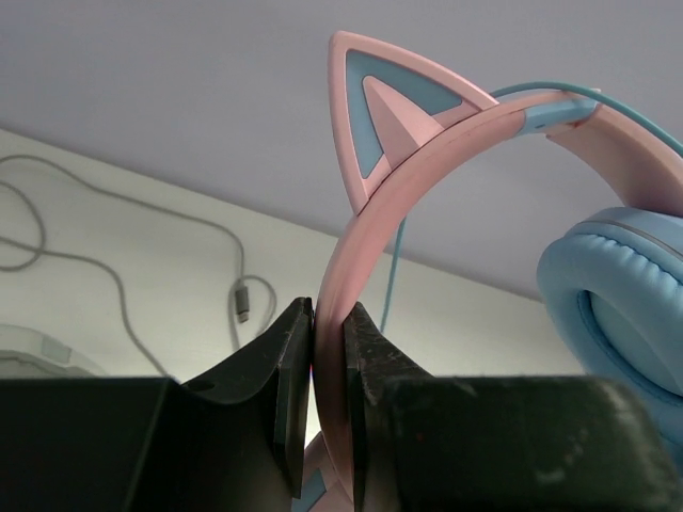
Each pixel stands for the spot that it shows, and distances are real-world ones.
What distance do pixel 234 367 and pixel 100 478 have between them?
0.057 meters

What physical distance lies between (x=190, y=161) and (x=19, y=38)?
210 millimetres

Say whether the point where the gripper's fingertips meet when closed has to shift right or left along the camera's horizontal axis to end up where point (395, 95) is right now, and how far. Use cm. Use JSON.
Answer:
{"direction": "right", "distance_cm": 2.0}

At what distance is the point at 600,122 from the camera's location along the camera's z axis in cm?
12.7

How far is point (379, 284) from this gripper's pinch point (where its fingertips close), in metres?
0.525

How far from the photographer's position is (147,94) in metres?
0.488

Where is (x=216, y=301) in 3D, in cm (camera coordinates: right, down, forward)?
(-16.1, 4.9, 52.2)

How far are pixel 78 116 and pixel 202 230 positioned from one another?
7.88 inches

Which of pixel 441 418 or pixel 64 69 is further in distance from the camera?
pixel 64 69

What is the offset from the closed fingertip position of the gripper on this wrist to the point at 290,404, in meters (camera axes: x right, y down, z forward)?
(-0.005, 0.014, -0.062)

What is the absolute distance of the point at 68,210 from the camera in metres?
0.497

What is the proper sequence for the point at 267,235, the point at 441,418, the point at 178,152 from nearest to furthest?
the point at 441,418
the point at 178,152
the point at 267,235

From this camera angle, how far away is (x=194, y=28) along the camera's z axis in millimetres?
431

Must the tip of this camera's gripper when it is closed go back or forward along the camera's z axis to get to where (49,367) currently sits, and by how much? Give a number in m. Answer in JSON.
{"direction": "forward", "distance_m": 0.187}

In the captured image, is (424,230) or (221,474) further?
(424,230)

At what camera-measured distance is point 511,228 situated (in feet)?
2.266

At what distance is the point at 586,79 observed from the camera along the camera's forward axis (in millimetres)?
484

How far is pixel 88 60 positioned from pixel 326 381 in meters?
0.502

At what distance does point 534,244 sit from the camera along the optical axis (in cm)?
72.5

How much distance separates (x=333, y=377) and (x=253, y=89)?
445mm

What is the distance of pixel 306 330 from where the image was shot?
12.3 centimetres

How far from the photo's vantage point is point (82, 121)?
0.514 meters

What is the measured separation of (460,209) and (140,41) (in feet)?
1.564

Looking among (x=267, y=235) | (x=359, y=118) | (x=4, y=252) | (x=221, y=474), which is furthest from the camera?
(x=267, y=235)

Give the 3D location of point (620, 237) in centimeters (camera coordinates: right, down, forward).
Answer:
(8.4, -0.7, 12.5)

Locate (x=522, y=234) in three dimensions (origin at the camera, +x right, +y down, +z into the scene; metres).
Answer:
(0.300, -0.047, 0.701)

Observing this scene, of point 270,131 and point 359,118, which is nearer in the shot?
point 359,118
